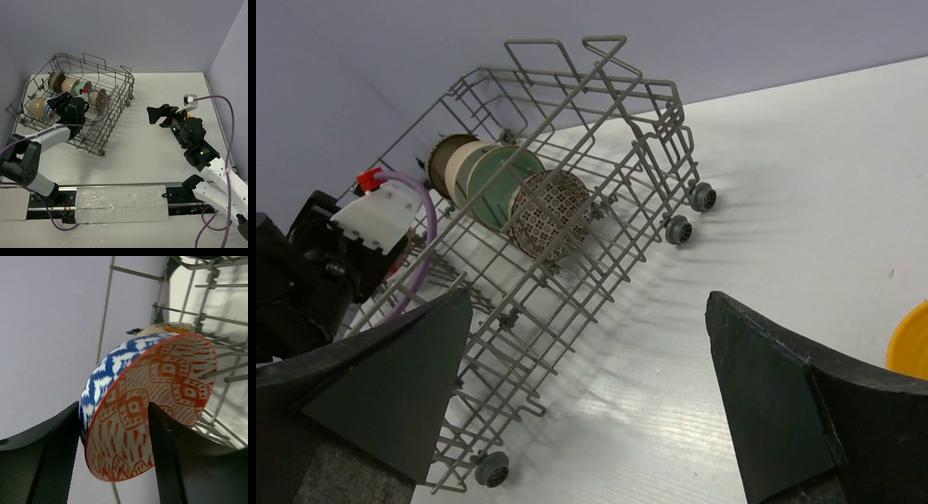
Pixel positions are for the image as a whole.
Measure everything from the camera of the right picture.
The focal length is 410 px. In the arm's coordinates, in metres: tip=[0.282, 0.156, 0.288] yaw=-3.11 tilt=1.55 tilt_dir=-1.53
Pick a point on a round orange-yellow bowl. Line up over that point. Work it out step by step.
Round orange-yellow bowl: pixel (912, 341)
Where the gripper would land: (755, 457)
Gap right in the image ≈ 0.130 m
Gap up in the image ≈ 0.046 m
Image right, in the arm's axes = (cos(yaw), sin(yaw)) = (cos(-3.11), sin(-3.11)) = (-1.000, -0.032)
Image up, in the arm's axes = (-sin(yaw), cos(yaw)) = (0.032, -1.000)
Move = gap right × image right + gap up × image up = 0.130 × (-1.000, -0.032) + 0.046 × (0.032, -1.000) = (-0.129, -0.050) m
Target = tip + move = (0.282, 0.156) + (-0.129, -0.050) = (0.153, 0.106) m
Length of the move = √((-0.129)² + (-0.050)²) = 0.138 m
Lined up before the move (within 0.02 m)? 0.138 ≥ 0.02, so no
